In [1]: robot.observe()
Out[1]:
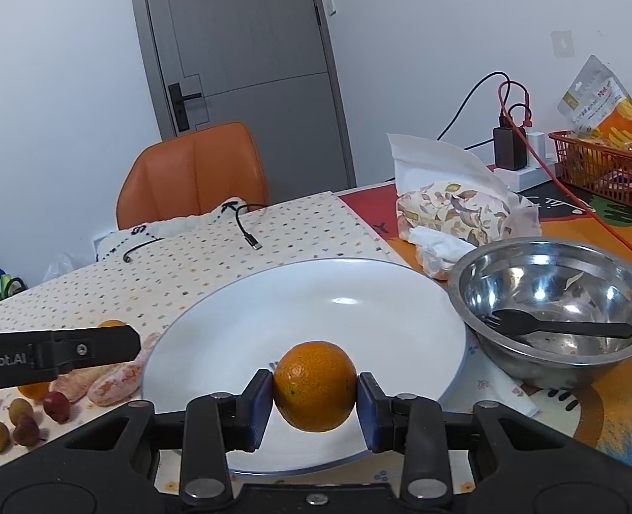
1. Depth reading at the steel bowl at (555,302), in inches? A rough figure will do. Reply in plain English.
Maybe 9 in.
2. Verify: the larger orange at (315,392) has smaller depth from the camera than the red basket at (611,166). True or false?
true
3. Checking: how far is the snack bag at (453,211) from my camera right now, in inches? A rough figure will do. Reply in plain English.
Around 14 in.
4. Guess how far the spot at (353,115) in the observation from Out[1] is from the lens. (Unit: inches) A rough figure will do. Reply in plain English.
I'd say 68 in.
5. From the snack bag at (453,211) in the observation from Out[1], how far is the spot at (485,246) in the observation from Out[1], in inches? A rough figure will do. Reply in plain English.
Just about 4 in.
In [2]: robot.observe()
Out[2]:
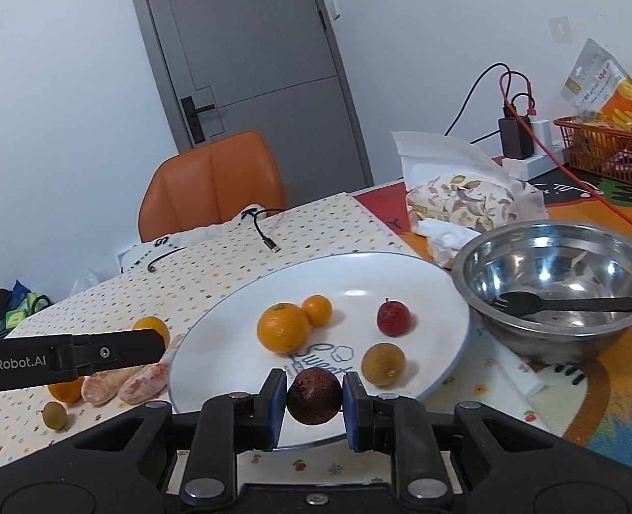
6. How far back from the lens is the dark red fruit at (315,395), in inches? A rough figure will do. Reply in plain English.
Somewhere near 5 in.
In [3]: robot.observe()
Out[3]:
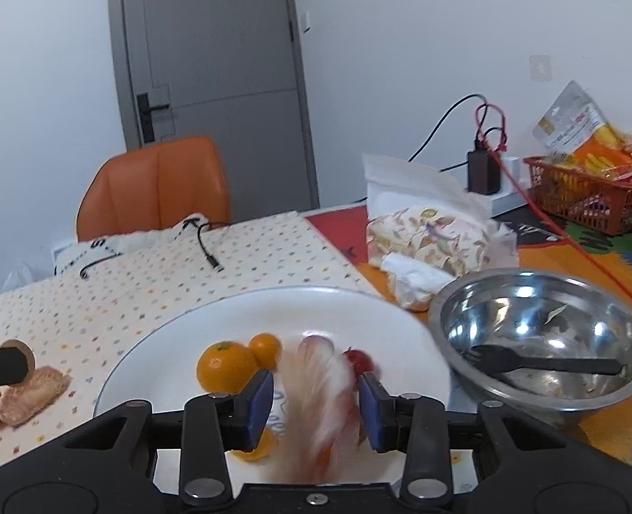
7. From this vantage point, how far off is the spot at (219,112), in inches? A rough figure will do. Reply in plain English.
Around 65 in.
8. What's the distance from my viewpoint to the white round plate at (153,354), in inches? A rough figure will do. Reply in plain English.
It's 10 in away.
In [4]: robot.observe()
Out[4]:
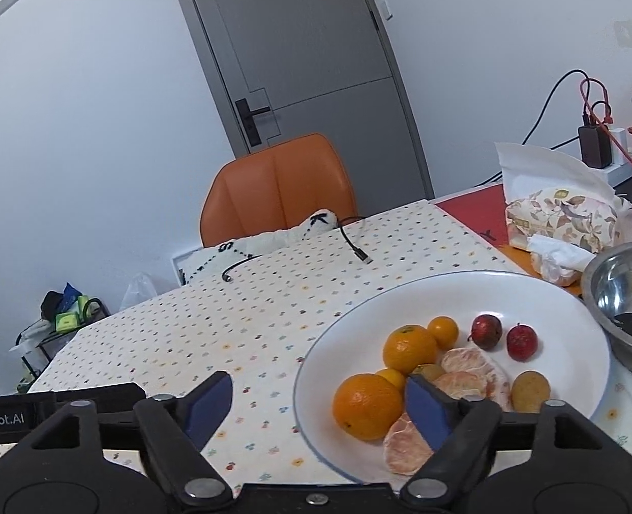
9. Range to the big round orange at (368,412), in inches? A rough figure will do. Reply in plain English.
Maybe 8 in.
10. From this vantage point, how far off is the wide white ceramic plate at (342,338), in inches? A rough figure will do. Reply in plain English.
Close to 11 in.
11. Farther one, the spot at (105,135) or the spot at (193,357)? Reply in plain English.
I think the spot at (105,135).
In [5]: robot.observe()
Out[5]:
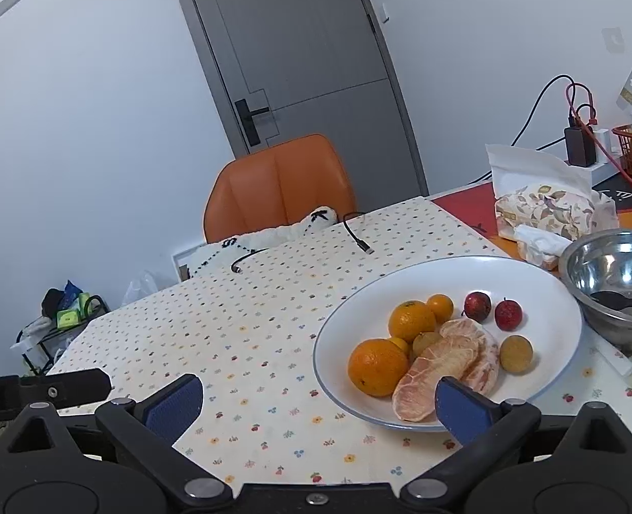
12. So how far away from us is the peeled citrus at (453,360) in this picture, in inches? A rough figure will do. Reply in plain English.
Approximately 9 in.
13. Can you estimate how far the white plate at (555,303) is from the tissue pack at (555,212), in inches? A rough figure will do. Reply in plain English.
Just about 6 in.
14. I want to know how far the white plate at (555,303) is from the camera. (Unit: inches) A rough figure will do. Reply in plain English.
I'd estimate 10 in.
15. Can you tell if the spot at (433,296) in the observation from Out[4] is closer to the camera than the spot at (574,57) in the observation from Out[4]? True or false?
true
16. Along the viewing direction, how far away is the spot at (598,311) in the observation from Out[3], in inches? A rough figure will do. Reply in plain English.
Around 8 in.
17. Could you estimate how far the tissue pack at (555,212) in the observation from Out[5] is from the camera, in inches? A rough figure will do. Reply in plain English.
Depth: 14 in.
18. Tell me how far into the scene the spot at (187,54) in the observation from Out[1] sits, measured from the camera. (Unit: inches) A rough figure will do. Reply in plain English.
That's 60 in.
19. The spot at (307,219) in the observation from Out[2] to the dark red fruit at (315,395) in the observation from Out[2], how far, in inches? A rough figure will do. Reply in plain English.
~19 in
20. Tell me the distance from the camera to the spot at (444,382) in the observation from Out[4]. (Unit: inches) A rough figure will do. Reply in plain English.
It's about 8 in away.
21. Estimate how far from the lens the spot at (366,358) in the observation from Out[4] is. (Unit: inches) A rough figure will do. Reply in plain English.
11 in or so.
